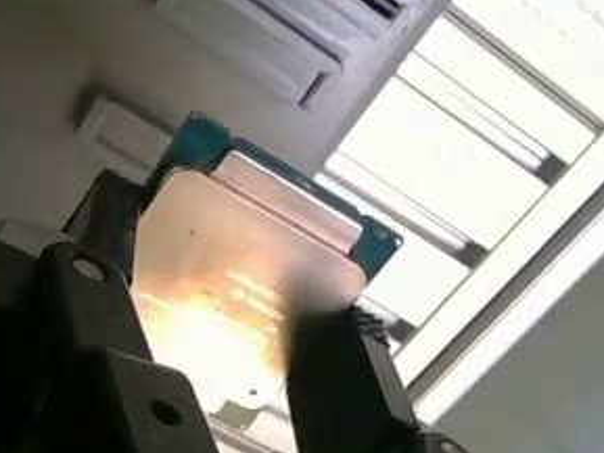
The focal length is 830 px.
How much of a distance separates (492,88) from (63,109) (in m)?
0.139

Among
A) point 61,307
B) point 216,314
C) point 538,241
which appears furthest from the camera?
point 538,241

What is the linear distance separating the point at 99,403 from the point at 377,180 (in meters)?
0.220

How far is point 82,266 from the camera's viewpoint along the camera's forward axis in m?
0.110

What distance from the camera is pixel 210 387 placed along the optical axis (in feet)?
0.505

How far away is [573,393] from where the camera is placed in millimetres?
1448

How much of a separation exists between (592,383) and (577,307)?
0.530ft

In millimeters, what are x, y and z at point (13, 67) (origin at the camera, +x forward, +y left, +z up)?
(252, 89, 49)

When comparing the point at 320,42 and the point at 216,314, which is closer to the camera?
the point at 216,314

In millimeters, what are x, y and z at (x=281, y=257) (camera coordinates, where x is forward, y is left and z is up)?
(143, 4, -6)

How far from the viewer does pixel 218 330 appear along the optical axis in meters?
0.148

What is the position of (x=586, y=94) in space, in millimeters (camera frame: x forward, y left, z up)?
(290, -93, 42)

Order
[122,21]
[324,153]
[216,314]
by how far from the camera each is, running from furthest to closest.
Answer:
1. [324,153]
2. [122,21]
3. [216,314]

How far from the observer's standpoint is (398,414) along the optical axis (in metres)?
0.127

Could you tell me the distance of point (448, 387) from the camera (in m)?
0.334

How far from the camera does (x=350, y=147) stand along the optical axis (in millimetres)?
286

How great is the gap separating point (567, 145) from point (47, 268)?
22.9 centimetres

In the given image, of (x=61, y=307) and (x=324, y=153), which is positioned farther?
(x=324, y=153)

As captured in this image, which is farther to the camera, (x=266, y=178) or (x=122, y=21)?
(x=122, y=21)

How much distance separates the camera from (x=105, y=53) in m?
0.254

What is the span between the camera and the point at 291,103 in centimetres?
26.6

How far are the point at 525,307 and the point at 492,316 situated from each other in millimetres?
12

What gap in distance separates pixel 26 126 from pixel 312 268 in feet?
0.496
